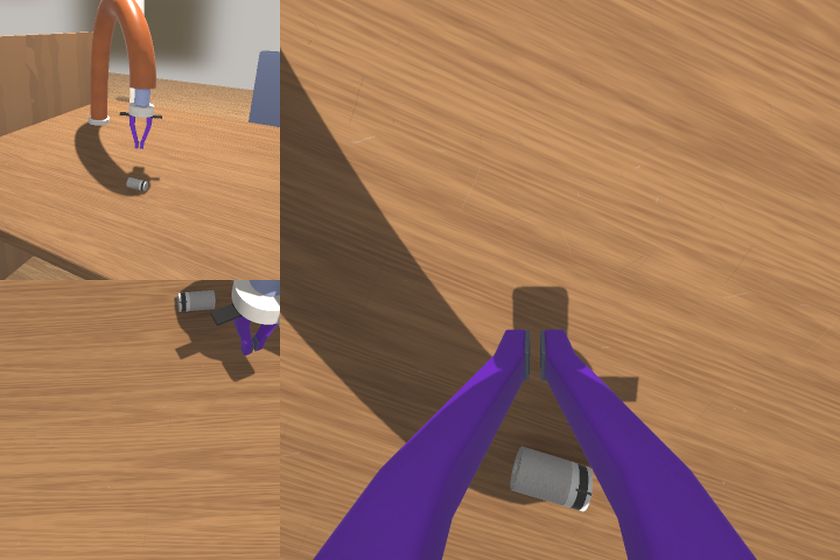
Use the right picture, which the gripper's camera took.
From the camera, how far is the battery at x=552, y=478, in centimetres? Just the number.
19.3
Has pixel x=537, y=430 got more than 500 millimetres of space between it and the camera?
No
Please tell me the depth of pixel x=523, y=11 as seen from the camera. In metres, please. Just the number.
0.145
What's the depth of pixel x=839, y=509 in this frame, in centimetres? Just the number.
24.0
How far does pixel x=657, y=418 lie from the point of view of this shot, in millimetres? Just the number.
211
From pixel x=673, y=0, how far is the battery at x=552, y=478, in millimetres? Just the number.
270
